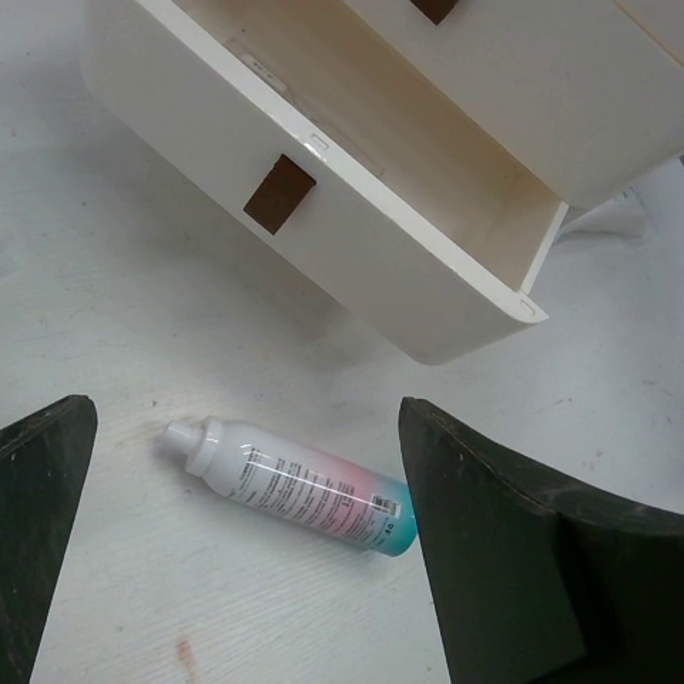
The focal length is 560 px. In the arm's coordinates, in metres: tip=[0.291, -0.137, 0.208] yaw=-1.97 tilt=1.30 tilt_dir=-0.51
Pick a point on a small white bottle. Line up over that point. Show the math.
Small white bottle: at (311, 488)
Spot straight below the gripper: (131, 498)
Offset right in the image ≈ 0.091 m
Offset up in the image ≈ 0.006 m
Image right, in the arm's axes = (cos(yaw), sin(yaw)) = (cos(-1.97), sin(-1.97)) = (-0.389, -0.921)
Image up, in the arm's axes = (-sin(yaw), cos(yaw)) = (0.921, -0.389)
Move = offset right × image right + offset up × image up = 0.091 × (-0.389, -0.921) + 0.006 × (0.921, -0.389) = (-0.030, -0.086) m
New position = tip + move = (0.291, -0.137) + (-0.030, -0.086) = (0.261, -0.223) m
Length of the move = √((-0.030)² + (-0.086)²) = 0.091 m
Already lined up (within 0.02 m)? 0.091 ≥ 0.02, so no
